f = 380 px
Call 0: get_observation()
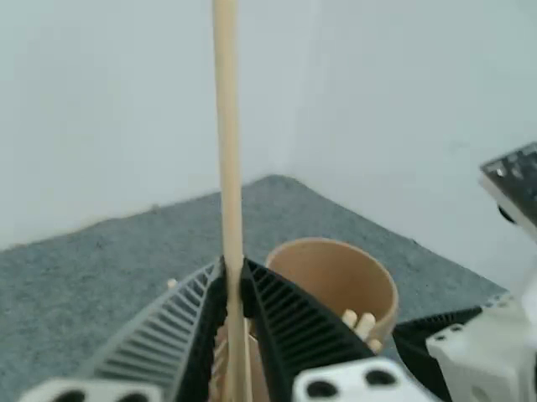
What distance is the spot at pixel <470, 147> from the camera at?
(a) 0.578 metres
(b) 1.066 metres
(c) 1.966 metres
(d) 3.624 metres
a

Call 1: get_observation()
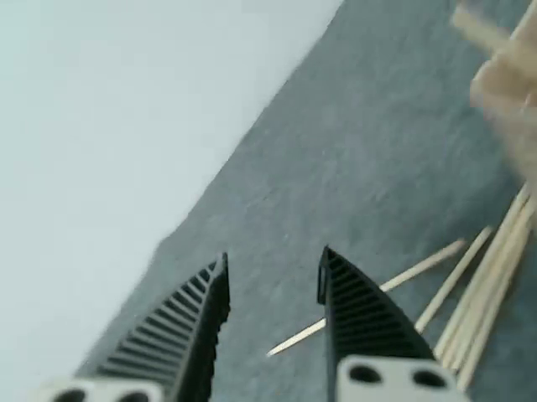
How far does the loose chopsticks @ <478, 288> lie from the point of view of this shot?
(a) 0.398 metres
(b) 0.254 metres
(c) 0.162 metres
b

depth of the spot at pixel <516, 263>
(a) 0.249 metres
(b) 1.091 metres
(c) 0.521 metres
a

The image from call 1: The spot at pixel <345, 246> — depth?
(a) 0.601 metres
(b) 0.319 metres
b

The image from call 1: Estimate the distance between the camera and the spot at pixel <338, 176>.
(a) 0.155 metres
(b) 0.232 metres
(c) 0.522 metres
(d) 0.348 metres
d

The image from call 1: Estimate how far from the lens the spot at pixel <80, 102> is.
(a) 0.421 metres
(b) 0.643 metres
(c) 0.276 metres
a

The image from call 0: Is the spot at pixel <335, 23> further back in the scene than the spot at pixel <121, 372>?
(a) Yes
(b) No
a

